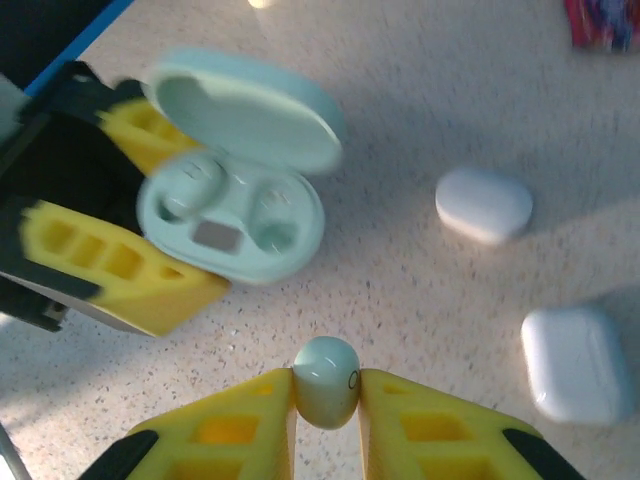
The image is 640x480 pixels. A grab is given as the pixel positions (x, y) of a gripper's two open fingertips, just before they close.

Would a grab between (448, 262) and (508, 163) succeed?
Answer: Yes

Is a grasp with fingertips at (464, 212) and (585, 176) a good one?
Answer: No

